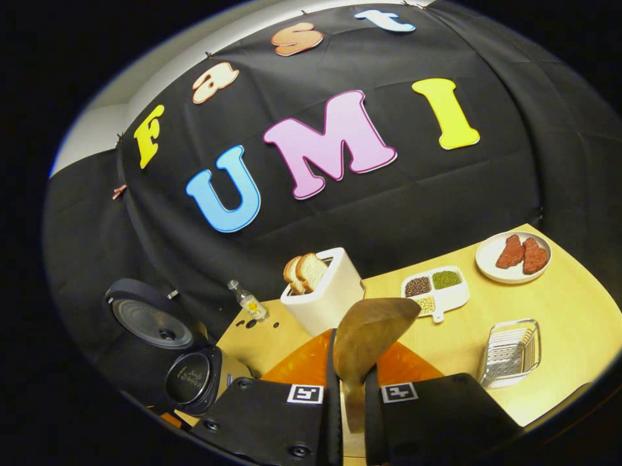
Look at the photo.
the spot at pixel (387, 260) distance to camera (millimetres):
708
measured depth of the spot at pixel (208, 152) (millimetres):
688
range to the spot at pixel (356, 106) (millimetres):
526
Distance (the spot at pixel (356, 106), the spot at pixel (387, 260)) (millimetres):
612
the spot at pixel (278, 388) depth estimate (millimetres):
64
